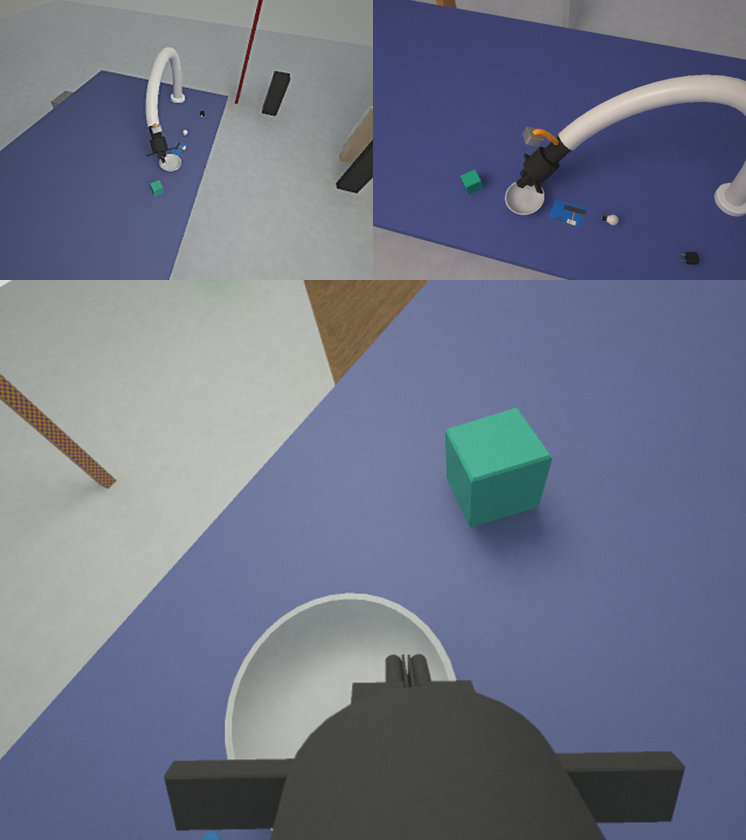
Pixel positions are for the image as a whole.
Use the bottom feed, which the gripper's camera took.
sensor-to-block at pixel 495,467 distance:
19cm
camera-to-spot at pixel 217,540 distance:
25cm
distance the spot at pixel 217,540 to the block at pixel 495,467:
18cm
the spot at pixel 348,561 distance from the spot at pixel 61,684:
124cm
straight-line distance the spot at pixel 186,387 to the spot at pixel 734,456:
200cm
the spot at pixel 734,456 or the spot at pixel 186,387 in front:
the spot at pixel 734,456
